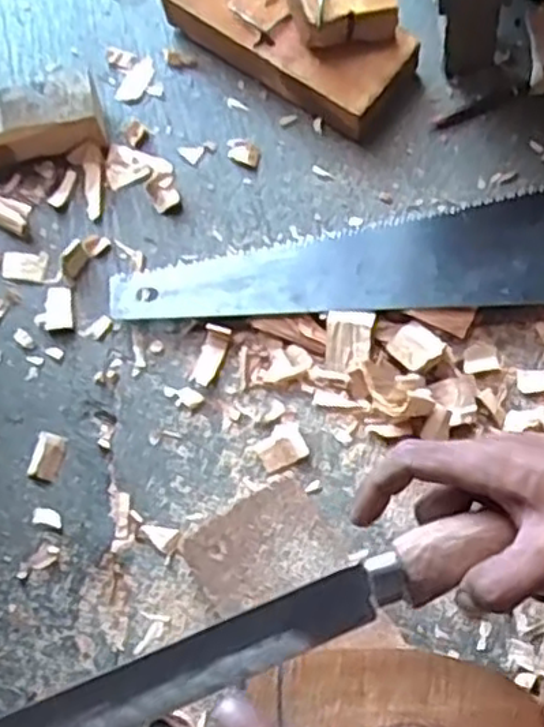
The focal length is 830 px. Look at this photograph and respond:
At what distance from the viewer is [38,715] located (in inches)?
14.49

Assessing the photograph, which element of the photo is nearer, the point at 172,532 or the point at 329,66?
the point at 172,532

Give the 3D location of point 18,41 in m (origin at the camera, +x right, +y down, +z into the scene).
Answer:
(-0.181, -0.232, 0.665)

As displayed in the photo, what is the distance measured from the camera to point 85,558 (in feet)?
1.750

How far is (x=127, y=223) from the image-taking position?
603 millimetres

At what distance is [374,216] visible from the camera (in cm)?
59.1

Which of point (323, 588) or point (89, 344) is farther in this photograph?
point (89, 344)

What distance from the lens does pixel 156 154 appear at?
62.0 centimetres

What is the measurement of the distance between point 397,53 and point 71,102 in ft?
0.733

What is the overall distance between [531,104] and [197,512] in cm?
37.5

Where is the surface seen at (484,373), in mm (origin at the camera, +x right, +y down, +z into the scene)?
(141, 7, 541)

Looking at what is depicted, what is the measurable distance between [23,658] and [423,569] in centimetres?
27.1

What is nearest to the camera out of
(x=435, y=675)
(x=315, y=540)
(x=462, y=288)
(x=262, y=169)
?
(x=435, y=675)

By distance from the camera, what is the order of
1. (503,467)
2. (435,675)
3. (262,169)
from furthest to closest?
(262,169) → (435,675) → (503,467)

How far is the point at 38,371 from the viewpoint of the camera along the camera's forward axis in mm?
574

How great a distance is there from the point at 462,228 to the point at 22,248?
0.300 meters

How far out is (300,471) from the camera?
21.15 inches

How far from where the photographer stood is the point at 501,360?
0.544 m

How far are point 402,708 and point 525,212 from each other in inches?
13.13

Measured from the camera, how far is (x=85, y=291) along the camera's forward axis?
592 millimetres

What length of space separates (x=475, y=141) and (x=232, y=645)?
0.405 m

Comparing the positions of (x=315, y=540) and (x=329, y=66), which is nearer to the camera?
(x=315, y=540)

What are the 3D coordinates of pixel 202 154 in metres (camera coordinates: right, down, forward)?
(-0.046, -0.145, 0.617)
